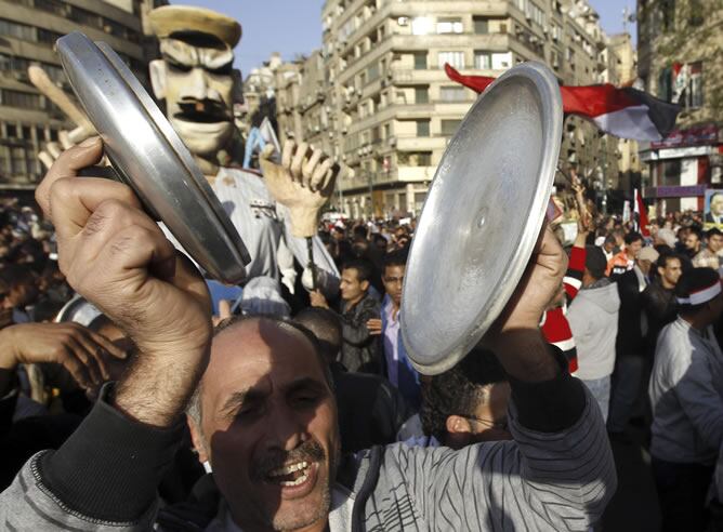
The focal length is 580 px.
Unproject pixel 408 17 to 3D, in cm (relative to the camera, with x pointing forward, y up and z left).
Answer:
(4194, 1796, -340)

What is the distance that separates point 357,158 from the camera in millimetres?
50562

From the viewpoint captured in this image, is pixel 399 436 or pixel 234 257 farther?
pixel 399 436

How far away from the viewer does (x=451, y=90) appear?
43.2 meters

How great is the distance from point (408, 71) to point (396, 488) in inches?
1711

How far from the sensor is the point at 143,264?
3.39 feet

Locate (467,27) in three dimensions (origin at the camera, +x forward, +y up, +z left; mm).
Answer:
(42031, 17293, -7647)

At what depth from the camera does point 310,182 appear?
12.4 ft

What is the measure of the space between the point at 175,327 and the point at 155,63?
15.4ft

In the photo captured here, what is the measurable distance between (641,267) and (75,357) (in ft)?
25.2

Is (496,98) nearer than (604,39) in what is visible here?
Yes

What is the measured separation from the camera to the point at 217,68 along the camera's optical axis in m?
5.11

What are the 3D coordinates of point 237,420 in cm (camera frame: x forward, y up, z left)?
(174, -46, 37)

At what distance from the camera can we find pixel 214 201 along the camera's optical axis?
3.59 ft

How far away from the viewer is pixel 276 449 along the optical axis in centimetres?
166

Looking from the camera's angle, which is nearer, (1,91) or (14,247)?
(14,247)

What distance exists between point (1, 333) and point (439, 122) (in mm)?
43307

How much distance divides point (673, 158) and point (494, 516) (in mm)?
37512

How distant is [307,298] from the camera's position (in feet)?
20.2

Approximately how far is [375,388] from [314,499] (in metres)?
1.83

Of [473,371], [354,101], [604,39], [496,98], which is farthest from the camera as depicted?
[604,39]

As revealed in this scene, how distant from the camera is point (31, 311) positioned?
17.0 feet

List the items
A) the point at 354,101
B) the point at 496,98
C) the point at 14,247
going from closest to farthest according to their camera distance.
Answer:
the point at 496,98 → the point at 14,247 → the point at 354,101
